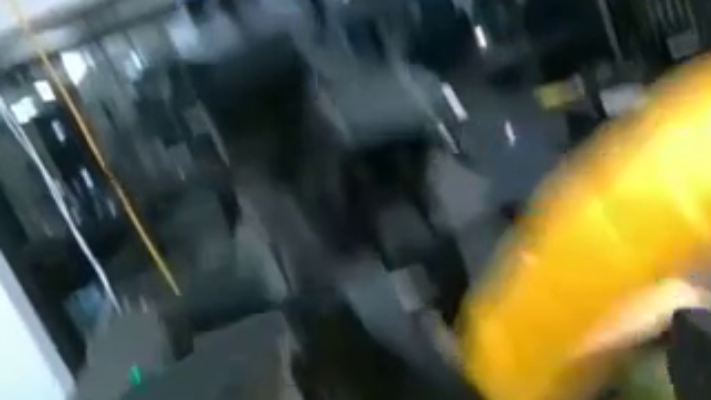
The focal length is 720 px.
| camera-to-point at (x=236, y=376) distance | 0.3ft |
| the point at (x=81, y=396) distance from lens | 3.8ft |
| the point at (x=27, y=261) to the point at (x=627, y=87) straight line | 9.4ft |
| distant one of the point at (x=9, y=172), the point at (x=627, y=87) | the point at (x=9, y=172) |
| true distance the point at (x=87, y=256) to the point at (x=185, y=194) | 1.8ft |
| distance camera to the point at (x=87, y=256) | 11.9ft |
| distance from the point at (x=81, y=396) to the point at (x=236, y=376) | 3.9ft |
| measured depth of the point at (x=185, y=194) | 12.0ft |
